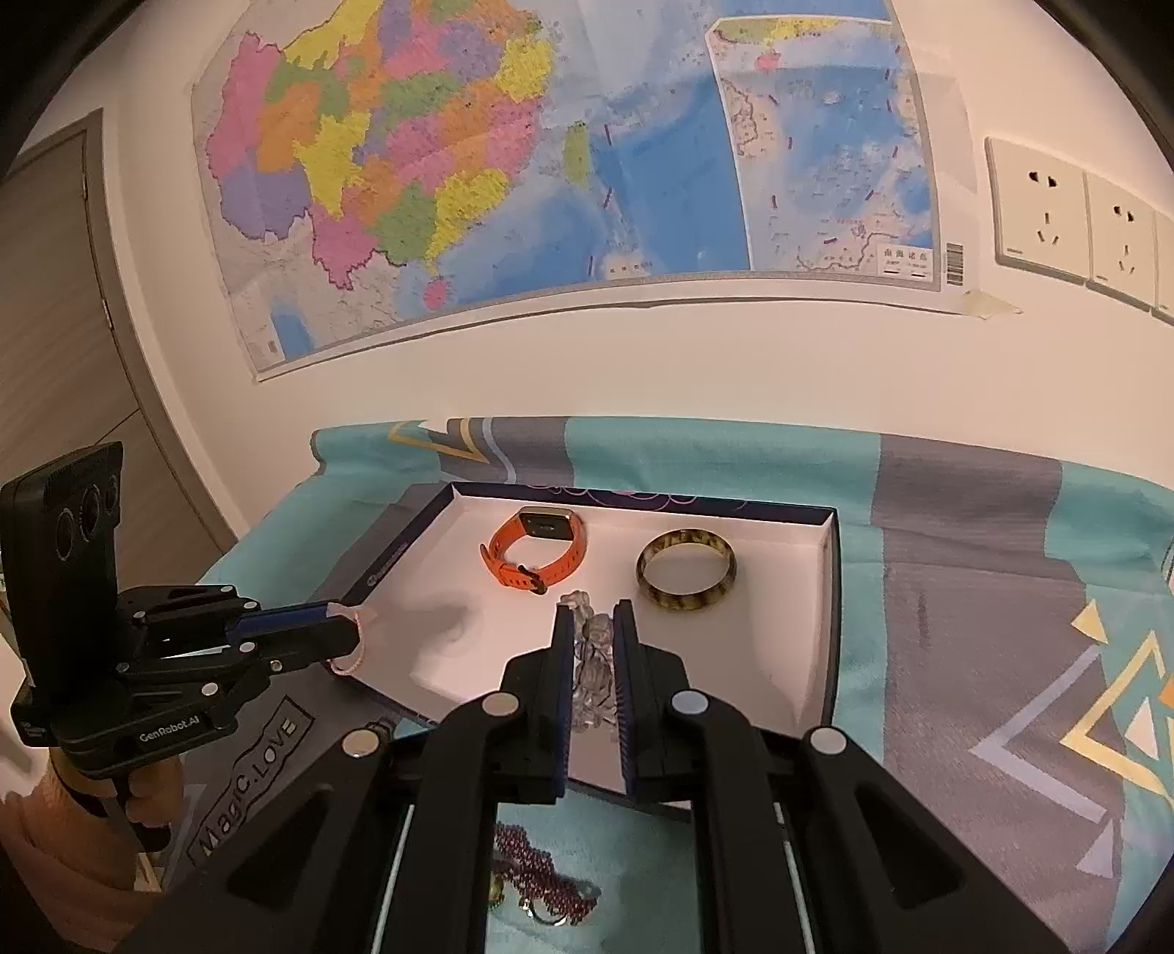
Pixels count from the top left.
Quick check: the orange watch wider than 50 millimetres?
yes
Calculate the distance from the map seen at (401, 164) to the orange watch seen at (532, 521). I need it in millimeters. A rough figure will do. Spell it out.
three hundred forty-five millimetres
